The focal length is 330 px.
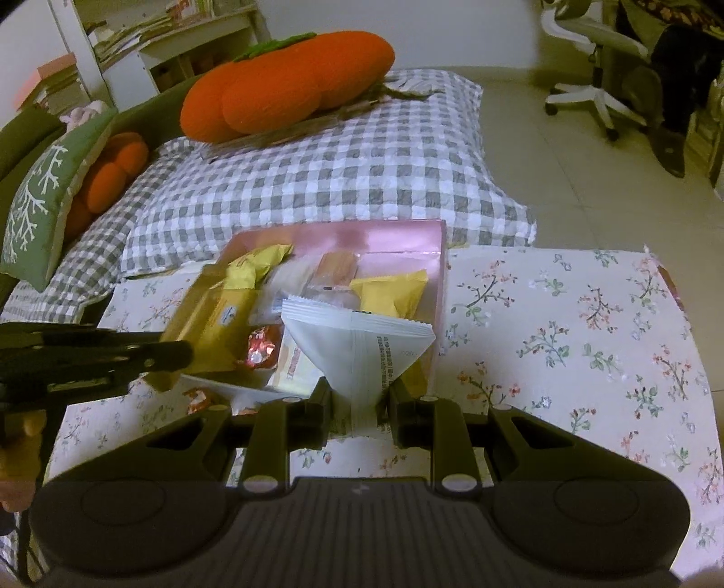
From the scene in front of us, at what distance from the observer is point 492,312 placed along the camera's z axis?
11.83 inches

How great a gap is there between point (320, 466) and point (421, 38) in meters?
2.163

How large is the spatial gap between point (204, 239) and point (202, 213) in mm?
38

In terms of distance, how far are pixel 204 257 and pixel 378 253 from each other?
256 mm

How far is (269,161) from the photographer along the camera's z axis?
432 millimetres

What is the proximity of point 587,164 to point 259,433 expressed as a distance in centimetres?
137.4

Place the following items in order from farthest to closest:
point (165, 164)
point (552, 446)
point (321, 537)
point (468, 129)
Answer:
point (165, 164)
point (468, 129)
point (552, 446)
point (321, 537)

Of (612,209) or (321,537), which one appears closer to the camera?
(321,537)

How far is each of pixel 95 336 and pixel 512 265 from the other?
38.5 cm

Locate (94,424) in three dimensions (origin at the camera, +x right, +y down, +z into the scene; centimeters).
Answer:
(-34.1, 15.2, 31.5)

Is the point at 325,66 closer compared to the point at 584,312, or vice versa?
the point at 584,312

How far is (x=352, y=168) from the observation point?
376mm

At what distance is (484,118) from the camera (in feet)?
4.203

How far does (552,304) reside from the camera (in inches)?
11.46

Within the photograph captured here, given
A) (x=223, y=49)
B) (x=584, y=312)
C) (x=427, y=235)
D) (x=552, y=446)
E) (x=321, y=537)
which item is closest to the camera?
(x=321, y=537)

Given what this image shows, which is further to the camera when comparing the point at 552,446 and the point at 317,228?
the point at 317,228

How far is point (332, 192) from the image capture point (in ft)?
1.228

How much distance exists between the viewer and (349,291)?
315mm

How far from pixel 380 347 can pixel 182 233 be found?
426mm

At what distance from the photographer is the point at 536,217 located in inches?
33.50

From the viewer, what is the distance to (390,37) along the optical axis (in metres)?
1.522

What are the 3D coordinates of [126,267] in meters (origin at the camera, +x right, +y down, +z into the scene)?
(-0.372, -0.063, 0.446)

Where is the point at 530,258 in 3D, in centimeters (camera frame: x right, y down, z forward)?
(18.6, -5.3, 32.9)
